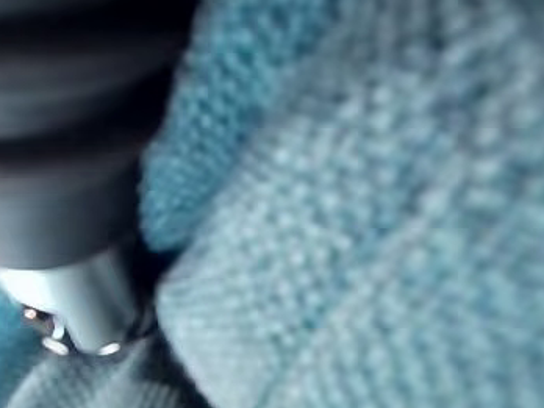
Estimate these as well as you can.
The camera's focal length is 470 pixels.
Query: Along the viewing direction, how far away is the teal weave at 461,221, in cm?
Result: 4.5 centimetres.
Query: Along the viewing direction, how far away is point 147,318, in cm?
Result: 7.8 centimetres.
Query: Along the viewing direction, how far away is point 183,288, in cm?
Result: 6.8 centimetres.
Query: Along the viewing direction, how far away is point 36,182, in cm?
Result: 5.9 centimetres.
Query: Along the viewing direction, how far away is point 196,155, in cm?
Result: 6.3 centimetres.
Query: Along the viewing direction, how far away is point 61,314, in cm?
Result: 7.5 centimetres.
